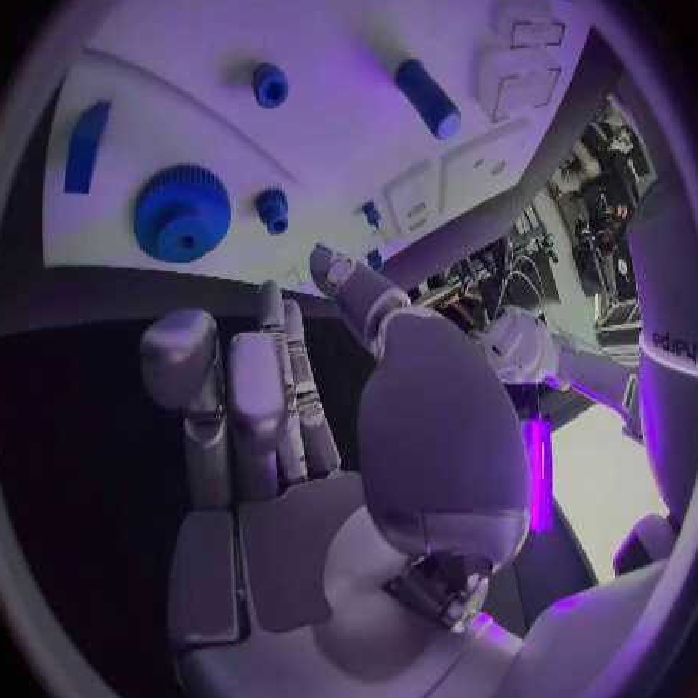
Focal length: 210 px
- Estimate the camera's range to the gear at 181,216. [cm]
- Depth: 7.9 cm.
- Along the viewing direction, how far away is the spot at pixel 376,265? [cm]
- That's 28.8 cm.
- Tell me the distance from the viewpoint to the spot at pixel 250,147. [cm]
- About 8.7 cm.
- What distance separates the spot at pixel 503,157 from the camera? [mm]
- That's 162 mm.
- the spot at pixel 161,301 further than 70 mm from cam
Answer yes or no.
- yes
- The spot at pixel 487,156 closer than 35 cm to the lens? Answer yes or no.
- yes
